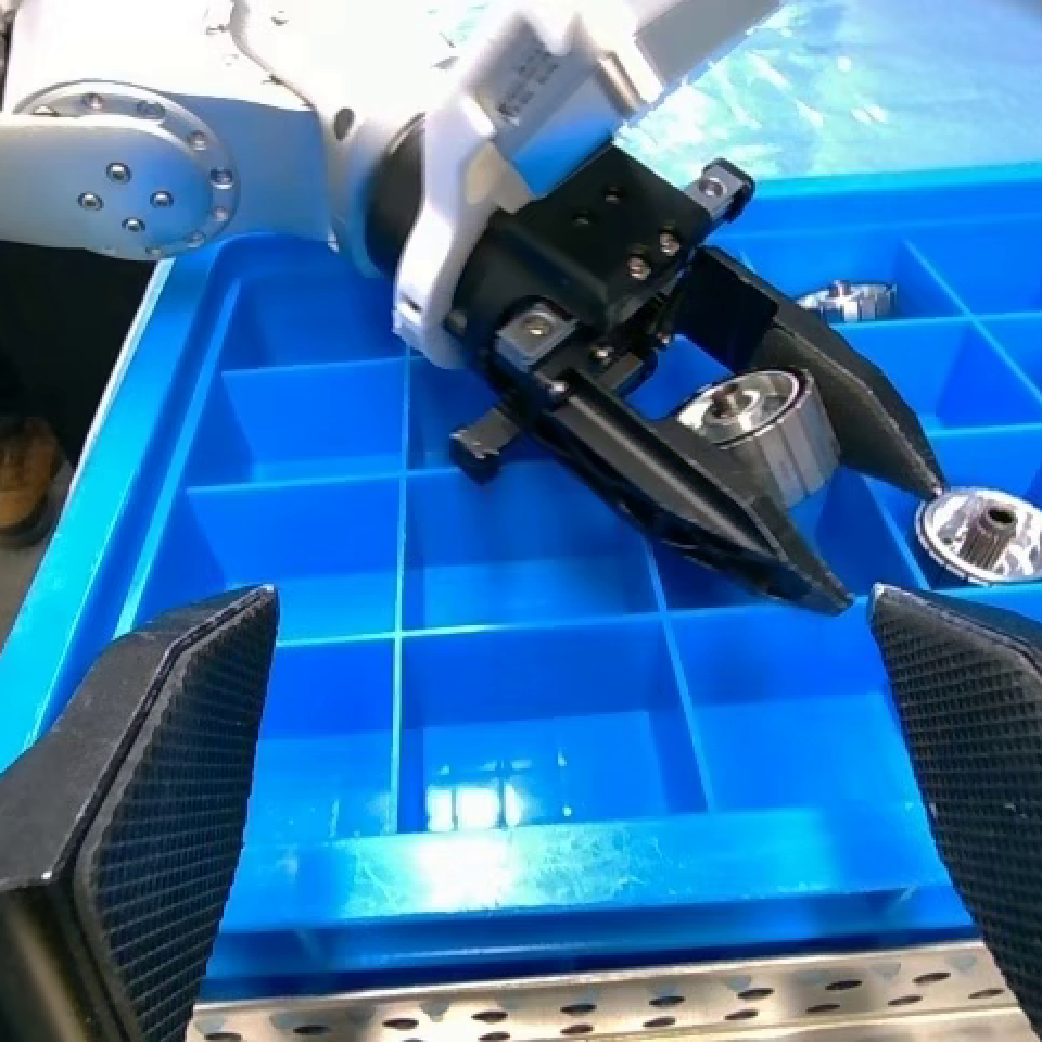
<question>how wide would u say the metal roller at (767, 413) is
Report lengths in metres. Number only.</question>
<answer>0.03</answer>
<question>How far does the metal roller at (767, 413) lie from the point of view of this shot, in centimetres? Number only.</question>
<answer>17</answer>
